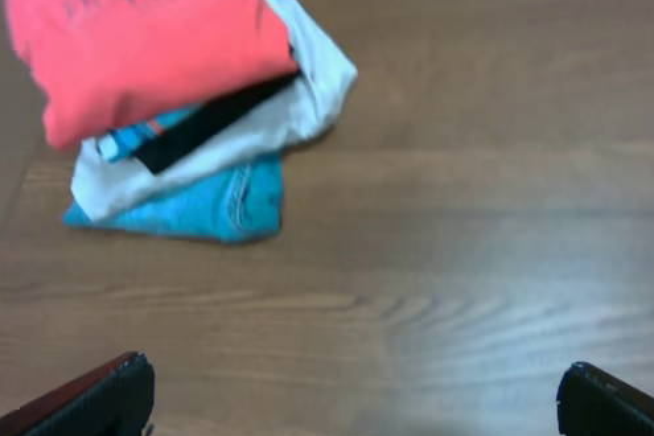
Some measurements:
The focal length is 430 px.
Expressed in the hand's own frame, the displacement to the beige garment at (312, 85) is 5.0 centimetres left, 0.7 centimetres up and 39.7 centimetres forward.
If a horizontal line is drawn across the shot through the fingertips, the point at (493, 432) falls below it.
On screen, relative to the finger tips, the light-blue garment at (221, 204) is higher.
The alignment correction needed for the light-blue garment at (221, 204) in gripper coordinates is 13.9 centimetres left and 9.7 centimetres down.
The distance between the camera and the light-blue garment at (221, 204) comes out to 43.0 centimetres.
